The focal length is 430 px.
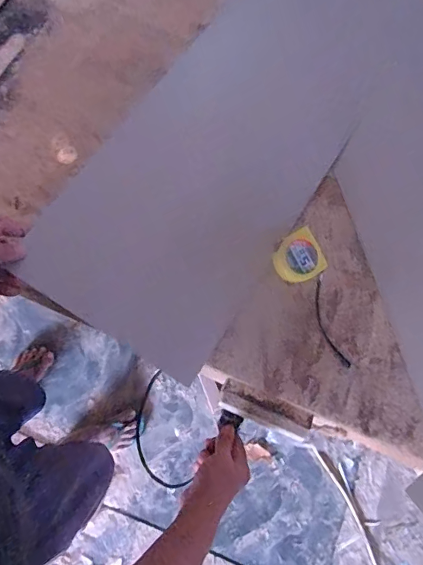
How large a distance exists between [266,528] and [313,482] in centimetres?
18.4

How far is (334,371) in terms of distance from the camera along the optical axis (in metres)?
0.582

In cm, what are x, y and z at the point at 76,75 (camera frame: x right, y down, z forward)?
(-21.1, -32.4, 68.5)

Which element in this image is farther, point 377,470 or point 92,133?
point 377,470

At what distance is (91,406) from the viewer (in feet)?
4.192

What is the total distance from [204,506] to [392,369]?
0.305 meters

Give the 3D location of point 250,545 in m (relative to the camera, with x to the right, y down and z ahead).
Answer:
(0.109, 0.725, 1.178)

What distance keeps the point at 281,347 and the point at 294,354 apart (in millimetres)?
21

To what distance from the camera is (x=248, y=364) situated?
1.908 feet

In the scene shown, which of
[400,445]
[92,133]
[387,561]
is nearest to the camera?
[400,445]

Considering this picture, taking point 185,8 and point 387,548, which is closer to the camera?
point 185,8

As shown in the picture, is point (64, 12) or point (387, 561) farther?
point (387, 561)

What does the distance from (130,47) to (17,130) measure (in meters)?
0.224

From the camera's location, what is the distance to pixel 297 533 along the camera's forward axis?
119.8 cm

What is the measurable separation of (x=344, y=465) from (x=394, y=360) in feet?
2.605

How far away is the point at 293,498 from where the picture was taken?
1.225m

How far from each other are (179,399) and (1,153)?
87.8cm

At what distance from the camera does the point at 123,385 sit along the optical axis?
1.293m

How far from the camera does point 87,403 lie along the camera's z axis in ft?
4.200

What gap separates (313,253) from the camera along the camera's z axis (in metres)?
0.588

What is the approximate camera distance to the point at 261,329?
0.592 metres

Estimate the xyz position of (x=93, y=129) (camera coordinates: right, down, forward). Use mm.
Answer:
(-181, -233, 667)

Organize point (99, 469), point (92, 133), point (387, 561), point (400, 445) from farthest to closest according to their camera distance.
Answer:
point (387, 561), point (99, 469), point (92, 133), point (400, 445)
